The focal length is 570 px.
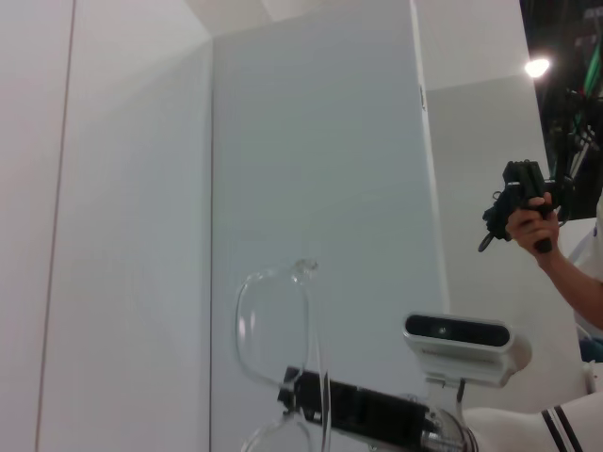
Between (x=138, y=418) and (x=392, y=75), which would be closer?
(x=138, y=418)

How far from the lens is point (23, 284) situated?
0.56m

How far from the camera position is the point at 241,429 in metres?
0.88

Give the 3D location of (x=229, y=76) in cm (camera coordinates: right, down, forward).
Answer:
(-11.9, -27.6, 104.5)

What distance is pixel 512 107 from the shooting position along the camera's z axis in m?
1.88

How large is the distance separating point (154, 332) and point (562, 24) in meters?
4.59

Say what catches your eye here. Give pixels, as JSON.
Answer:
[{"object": "clear glasses", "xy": [273, 320]}]

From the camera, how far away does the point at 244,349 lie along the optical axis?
2.961ft

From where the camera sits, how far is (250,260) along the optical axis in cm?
93.3

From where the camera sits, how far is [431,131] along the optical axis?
1.94m

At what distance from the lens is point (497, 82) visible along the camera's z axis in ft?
6.26

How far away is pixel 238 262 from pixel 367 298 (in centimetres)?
22.0

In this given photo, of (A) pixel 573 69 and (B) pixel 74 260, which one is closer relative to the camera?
(B) pixel 74 260

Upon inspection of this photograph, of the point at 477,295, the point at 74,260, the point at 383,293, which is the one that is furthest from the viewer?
the point at 477,295

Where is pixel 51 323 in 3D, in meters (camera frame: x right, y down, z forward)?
(-0.248, 0.097, 0.588)

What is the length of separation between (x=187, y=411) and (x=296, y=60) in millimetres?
609

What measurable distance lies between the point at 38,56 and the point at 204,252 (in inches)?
16.05

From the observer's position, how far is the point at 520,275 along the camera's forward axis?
5.688 ft
